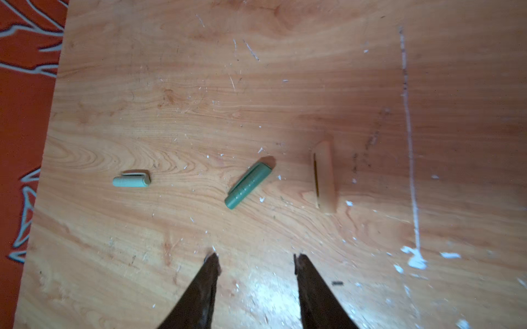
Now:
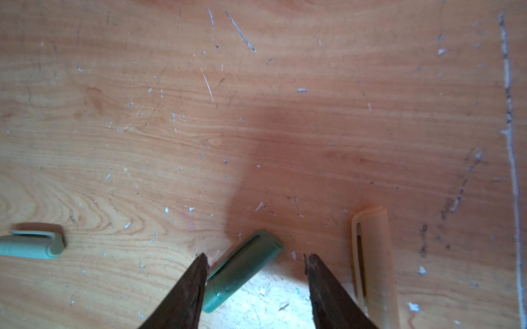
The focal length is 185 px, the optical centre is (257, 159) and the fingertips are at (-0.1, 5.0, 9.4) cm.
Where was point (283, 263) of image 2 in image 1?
[273, 182]
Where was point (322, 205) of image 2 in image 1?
[296, 146]
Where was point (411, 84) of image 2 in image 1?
[348, 72]
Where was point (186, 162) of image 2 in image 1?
[219, 127]
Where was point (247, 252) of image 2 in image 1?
[252, 174]
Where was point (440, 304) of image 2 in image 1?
[365, 200]
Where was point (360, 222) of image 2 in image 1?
[315, 152]
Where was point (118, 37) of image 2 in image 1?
[182, 59]
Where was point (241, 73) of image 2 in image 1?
[251, 74]
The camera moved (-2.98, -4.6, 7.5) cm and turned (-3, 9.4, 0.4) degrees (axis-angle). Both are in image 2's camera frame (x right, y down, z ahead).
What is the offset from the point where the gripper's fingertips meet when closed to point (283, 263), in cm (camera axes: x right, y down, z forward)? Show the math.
In image 1: (273, 182)
Lens distortion: small
Corrected for the turn = (273, 182) rotated by (3, -9.4, -0.4) degrees = (243, 172)
Disparity in y = 172 - 263 = -91 px
Pixels from centre = 172 - 159 = 13 px
Depth = (focal length * move down - pixels from centre * move ahead) / disparity = (185 * (-4.6) - 13 * 7.5) / (-91) = (-851 - 97.5) / (-91) = -948.5 / (-91) = 10.4 cm
Right of the camera: about 1.5 cm
Down from the camera: about 5.5 cm
From the fingertips = (right, down, depth) - fingertips = (1.5, 5.5, 10.4) - (-0.1, 5.0, 9.4) = (1.6, 0.5, 1.0) cm
Between the fingers? maybe
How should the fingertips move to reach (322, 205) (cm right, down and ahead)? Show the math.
In image 1: (296, 146)
Lens distortion: small
Corrected for the turn = (296, 146) rotated by (3, -9.4, -0.4) degrees = (265, 136)
Disparity in y = 136 - 205 = -69 px
Pixels from centre = 136 - 159 = -23 px
Depth = (focal length * move down - pixels from centre * move ahead) / disparity = (185 * (-4.6) - (-23) * 7.5) / (-69) = (-851 - (-172.5)) / (-69) = -678.5 / (-69) = 9.8 cm
Right of the camera: about 3.4 cm
Down from the camera: about 2.3 cm
From the fingertips = (right, down, depth) - fingertips = (3.4, 2.3, 9.8) - (-0.1, 5.0, 9.4) = (3.5, -2.7, 0.4) cm
Between the fingers? no
